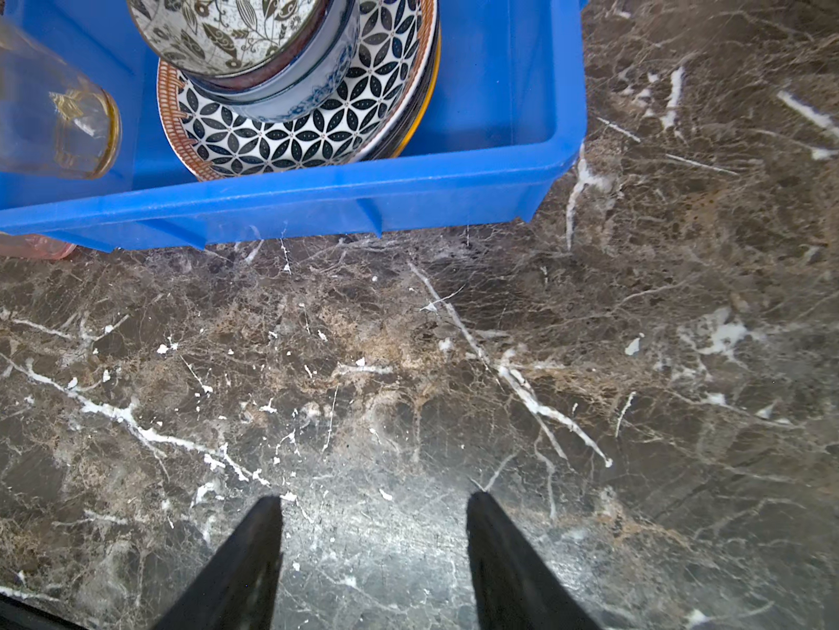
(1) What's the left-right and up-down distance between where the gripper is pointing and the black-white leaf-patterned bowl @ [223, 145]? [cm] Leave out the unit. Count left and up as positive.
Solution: [+10.9, +7.3]
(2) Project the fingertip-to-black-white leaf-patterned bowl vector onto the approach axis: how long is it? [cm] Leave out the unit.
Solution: 22.4
